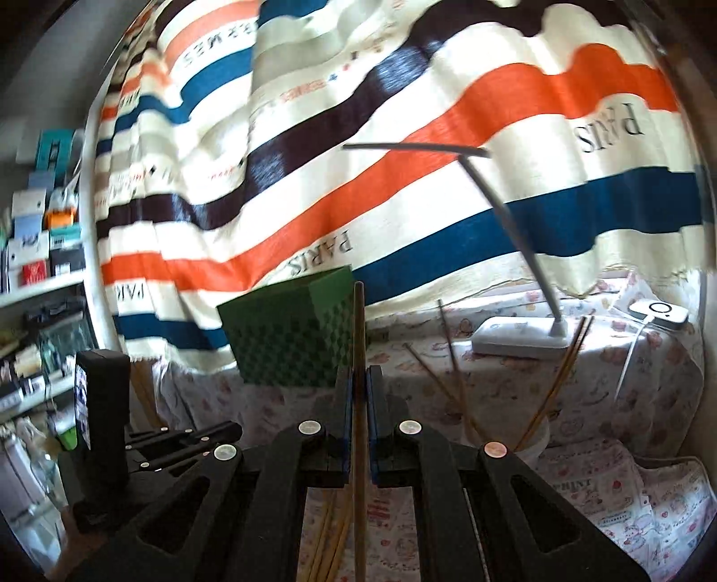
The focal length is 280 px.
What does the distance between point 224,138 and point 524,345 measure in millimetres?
567

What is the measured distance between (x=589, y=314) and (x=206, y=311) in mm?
627

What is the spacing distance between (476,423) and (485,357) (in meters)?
0.081

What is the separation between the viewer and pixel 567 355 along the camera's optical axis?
214 mm

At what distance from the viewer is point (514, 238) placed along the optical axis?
0.263m

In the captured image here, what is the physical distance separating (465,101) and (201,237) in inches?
18.28

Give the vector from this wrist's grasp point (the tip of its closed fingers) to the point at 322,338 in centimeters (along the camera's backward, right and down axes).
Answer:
(-18.7, -4.3, 0.6)

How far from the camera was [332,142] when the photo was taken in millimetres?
383

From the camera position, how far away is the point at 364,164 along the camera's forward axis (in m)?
0.398

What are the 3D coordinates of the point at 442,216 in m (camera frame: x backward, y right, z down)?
(-0.354, 0.115, -0.118)

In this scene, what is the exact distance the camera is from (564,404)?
0.249 metres

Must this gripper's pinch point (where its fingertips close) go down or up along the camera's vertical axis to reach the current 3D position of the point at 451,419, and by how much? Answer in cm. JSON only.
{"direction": "down", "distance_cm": 11.2}

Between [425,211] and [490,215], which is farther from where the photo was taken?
[425,211]

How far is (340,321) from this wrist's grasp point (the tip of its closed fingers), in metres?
0.233

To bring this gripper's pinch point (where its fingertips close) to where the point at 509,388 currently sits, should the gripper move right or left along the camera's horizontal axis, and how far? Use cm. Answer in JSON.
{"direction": "right", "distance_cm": 17.3}

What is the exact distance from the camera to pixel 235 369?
0.454 metres

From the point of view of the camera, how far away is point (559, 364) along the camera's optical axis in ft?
0.789

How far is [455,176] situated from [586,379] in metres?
0.306

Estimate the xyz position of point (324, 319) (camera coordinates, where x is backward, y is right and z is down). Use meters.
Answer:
(-0.324, -0.041, 0.021)

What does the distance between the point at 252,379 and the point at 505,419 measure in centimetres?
35.8

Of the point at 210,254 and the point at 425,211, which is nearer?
the point at 425,211

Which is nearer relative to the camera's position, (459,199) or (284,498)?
(284,498)

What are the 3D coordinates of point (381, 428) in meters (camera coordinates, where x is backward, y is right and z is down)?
(-0.075, 0.007, 0.037)

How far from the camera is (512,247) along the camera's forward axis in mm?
316

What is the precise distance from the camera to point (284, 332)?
33.3 cm

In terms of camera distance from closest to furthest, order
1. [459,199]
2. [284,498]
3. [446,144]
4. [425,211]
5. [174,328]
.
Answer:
1. [284,498]
2. [446,144]
3. [459,199]
4. [425,211]
5. [174,328]

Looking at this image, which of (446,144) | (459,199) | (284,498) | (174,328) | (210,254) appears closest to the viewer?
(284,498)
